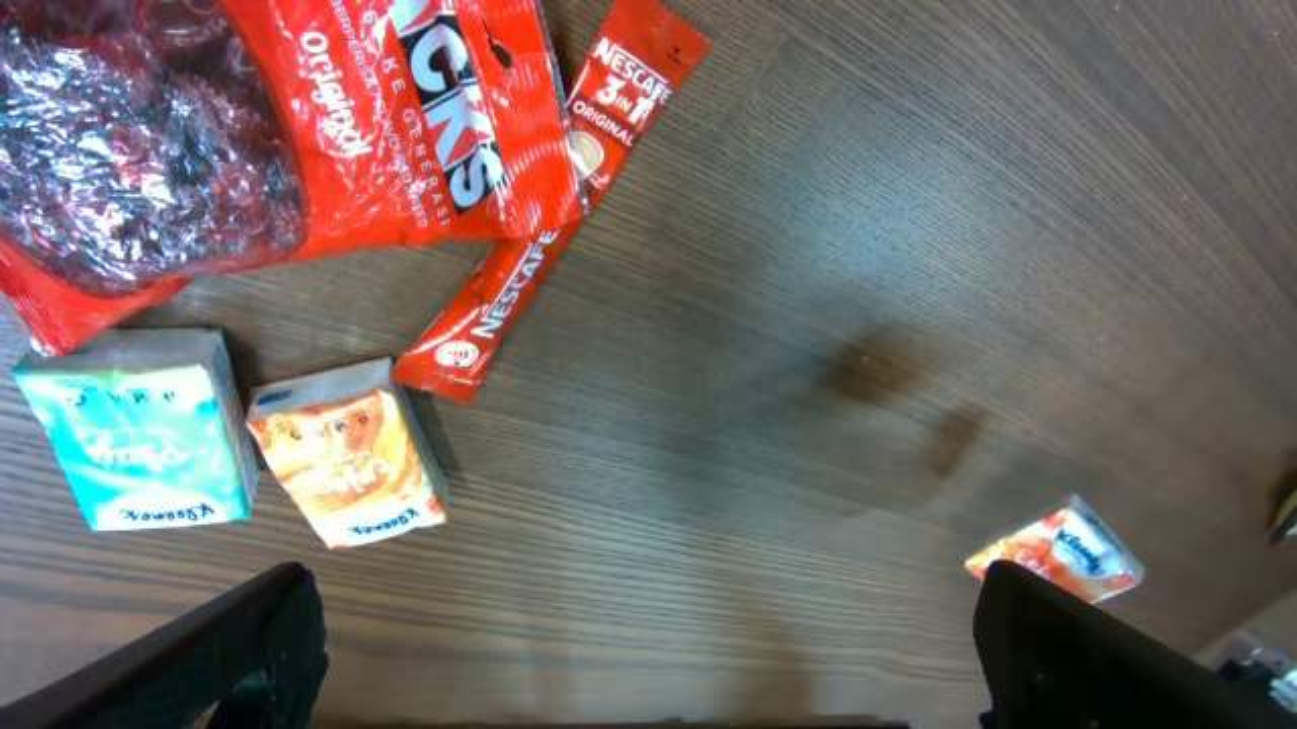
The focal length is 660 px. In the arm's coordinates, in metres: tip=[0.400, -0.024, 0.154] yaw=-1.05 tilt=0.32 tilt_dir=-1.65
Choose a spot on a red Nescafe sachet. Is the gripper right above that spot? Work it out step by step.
Red Nescafe sachet: at (548, 203)
Spot straight below the gripper: (525, 205)
Error right in the picture ~ 0.007 m
Error up in the picture ~ 0.000 m
Picture right, in the arm's axes = (cos(yaw), sin(yaw)) = (cos(-1.05), sin(-1.05)) = (0.498, -0.867)
Picture up, in the arm's axes = (-sin(yaw), cos(yaw)) = (0.867, 0.498)
Move = error right * picture right + error up * picture up = 0.007 * (0.498, -0.867) + 0.000 * (0.867, 0.498) = (0.003, -0.006) m
Target = tip + move = (0.400, -0.024) + (0.003, -0.006) = (0.403, -0.030) m
Length of the move = sqrt(0.003**2 + (-0.006)**2) = 0.007 m
Lined up (within 0.02 m)? 0.007 < 0.02, so yes
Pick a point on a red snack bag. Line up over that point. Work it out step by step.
Red snack bag: at (365, 122)
Spot straight below the gripper: (525, 205)
Error right in the picture ~ -0.039 m
Error up in the picture ~ 0.035 m
Picture right, in the arm's axes = (cos(yaw), sin(yaw)) = (cos(-1.05), sin(-1.05)) = (0.498, -0.867)
Picture up, in the arm's axes = (-sin(yaw), cos(yaw)) = (0.867, 0.498)
Move = error right * picture right + error up * picture up = -0.039 * (0.498, -0.867) + 0.035 * (0.867, 0.498) = (0.011, 0.051) m
Target = tip + move = (0.400, -0.024) + (0.011, 0.051) = (0.411, 0.027) m
Length of the move = sqrt(0.011**2 + 0.051**2) = 0.052 m
Already lined up (within 0.02 m)? 0.052 >= 0.02, so no
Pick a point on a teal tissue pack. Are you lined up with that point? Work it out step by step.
Teal tissue pack: at (138, 430)
Spot straight below the gripper: (525, 205)
Error right in the picture ~ -0.132 m
Error up in the picture ~ -0.059 m
Picture right, in the arm's axes = (cos(yaw), sin(yaw)) = (cos(-1.05), sin(-1.05)) = (0.498, -0.867)
Picture up, in the arm's axes = (-sin(yaw), cos(yaw)) = (0.867, 0.498)
Move = error right * picture right + error up * picture up = -0.132 * (0.498, -0.867) + (-0.059) * (0.867, 0.498) = (-0.117, 0.085) m
Target = tip + move = (0.400, -0.024) + (-0.117, 0.085) = (0.283, 0.061) m
Length of the move = sqrt((-0.117)**2 + 0.085**2) = 0.145 m
Lined up (within 0.02 m)? 0.145 >= 0.02, so no
